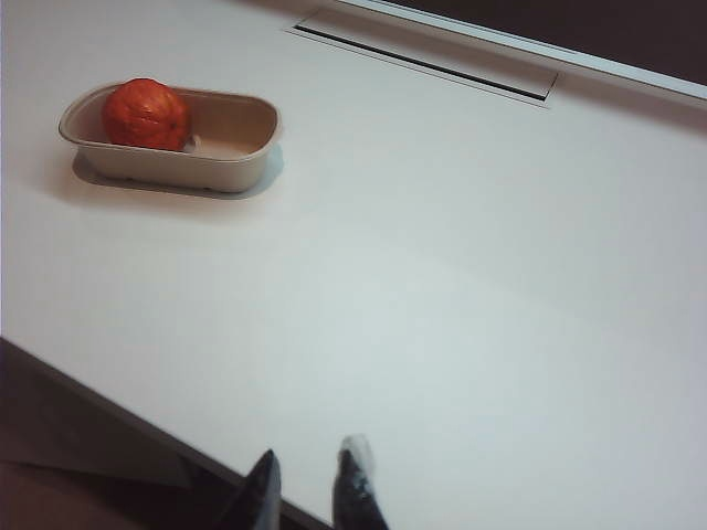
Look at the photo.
fingertips—the orange distance, in inches? Number only. Answer: 16
